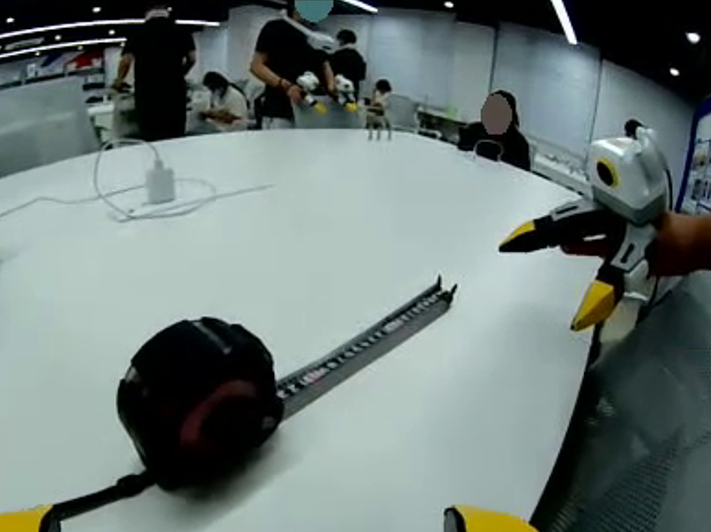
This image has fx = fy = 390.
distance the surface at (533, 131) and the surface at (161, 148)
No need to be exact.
5592 mm
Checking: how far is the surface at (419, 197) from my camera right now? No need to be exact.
817 mm
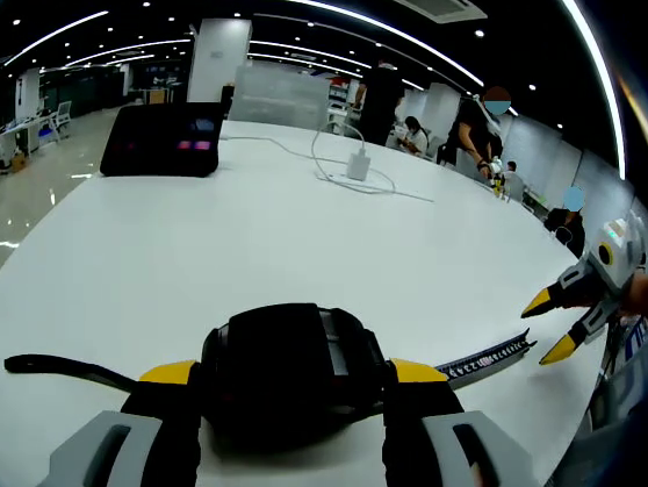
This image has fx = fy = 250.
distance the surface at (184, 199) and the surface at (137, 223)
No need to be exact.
83 mm
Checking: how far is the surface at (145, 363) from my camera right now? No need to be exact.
121 mm
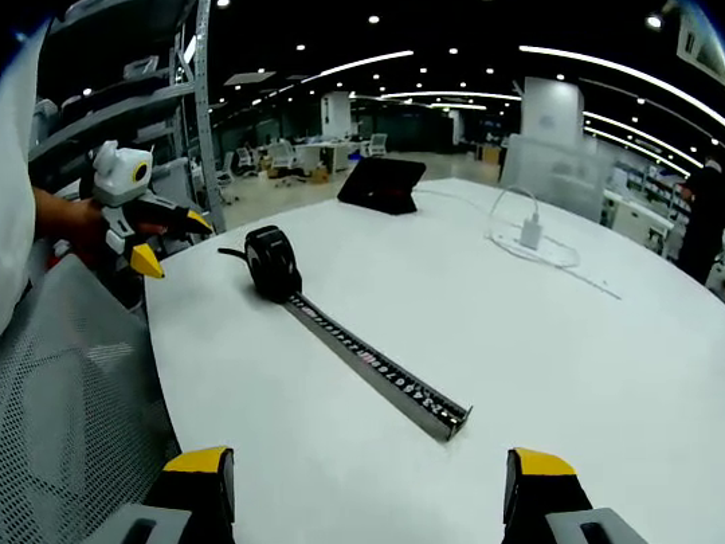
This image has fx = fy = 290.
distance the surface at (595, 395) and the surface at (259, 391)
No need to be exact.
323 mm
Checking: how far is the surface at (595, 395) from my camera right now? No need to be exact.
190 mm
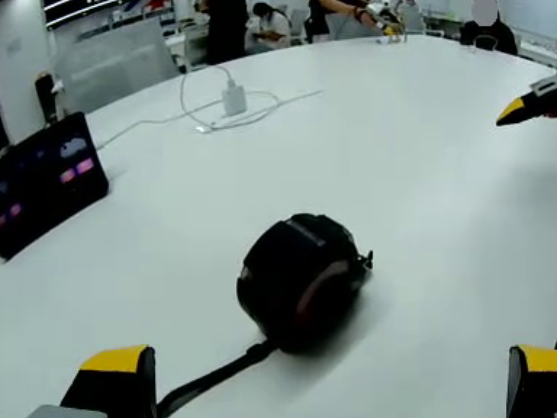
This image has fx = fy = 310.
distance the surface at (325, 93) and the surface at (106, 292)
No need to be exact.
595 mm
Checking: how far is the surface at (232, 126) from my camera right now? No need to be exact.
559 mm
